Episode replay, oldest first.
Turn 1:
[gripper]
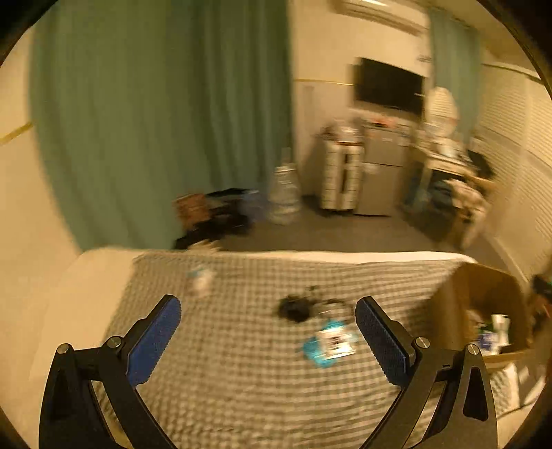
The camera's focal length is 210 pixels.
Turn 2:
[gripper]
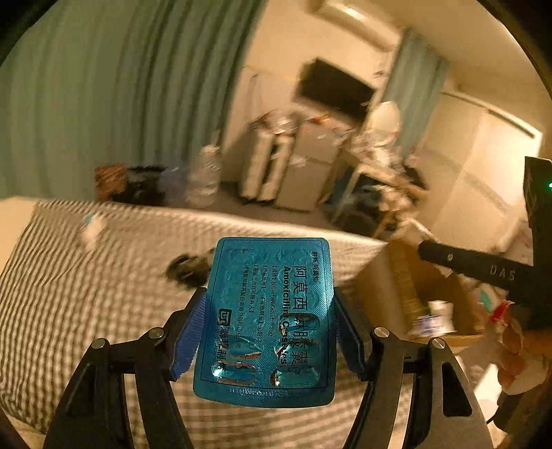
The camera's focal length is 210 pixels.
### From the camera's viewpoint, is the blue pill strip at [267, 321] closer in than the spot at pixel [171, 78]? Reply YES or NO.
YES

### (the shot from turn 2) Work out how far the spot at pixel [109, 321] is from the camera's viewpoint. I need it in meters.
0.25 m

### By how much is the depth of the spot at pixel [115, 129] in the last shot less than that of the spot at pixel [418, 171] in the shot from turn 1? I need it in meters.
0.32 m

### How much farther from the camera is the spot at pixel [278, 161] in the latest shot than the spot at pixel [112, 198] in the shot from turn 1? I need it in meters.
0.77 m

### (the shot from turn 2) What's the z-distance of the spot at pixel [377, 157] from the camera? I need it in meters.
1.75 m

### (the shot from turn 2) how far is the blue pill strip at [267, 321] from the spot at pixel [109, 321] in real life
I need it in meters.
0.31 m

